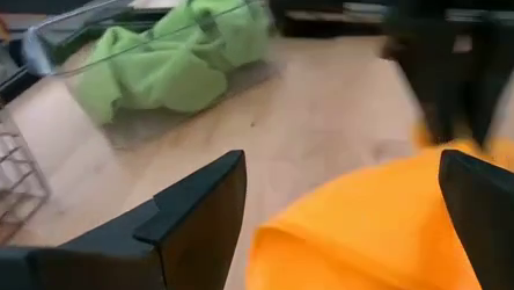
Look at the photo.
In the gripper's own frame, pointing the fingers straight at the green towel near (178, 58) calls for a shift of 141 mm to the left and 26 mm down.
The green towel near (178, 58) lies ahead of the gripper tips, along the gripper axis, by 272 mm.
